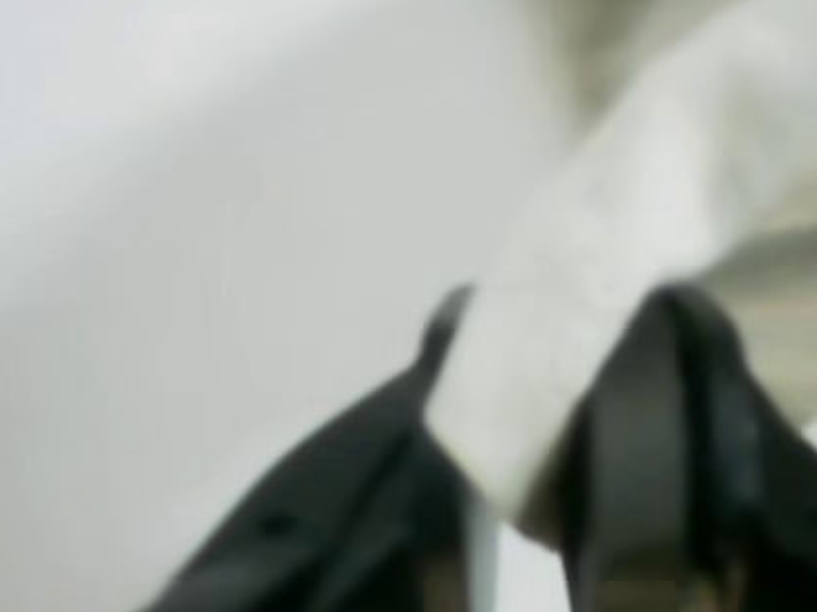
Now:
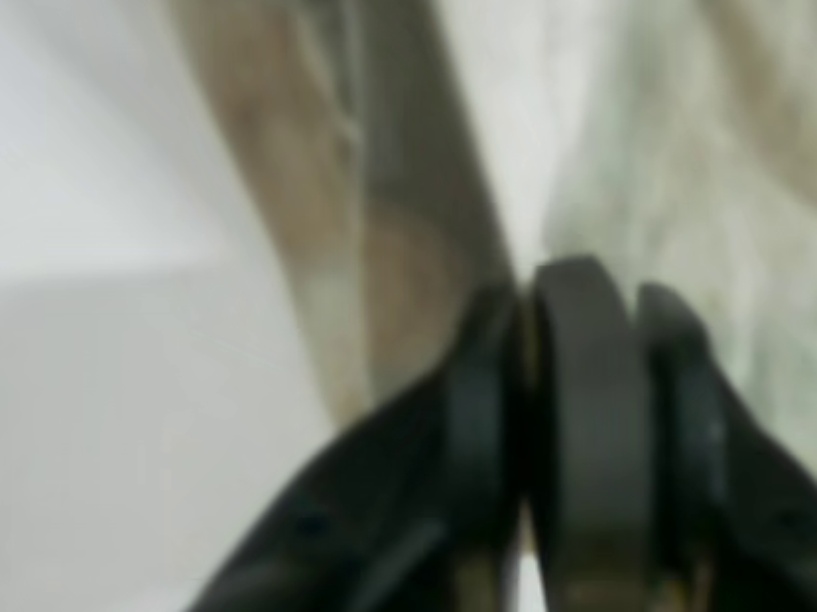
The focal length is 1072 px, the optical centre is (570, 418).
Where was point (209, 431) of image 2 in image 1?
[479, 137]
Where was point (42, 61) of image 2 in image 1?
out of view
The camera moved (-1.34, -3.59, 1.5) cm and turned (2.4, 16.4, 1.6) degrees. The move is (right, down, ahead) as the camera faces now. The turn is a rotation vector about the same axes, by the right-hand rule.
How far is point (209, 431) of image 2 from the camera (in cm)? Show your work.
Same point in image 1: (479, 137)
Lens distortion: small
Without the rotation = (479, 137) rotated by (-2.4, -16.4, -1.6) degrees = (148, 174)
Disparity in y = 174 - 431 = -257 px
Pixels from centre = 174 - 418 = -244 px
Depth = (focal length * move down - pixels from centre * move ahead) / disparity = (1072 * (-3.59) - (-244) * 1.5) / (-257) = (-3848.48 - (-366)) / (-257) = -3482.48 / (-257) = 13.6 cm
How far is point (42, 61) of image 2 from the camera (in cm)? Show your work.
Same point in image 1: out of view, so can't triangulate
Depth ~ 11.6 cm
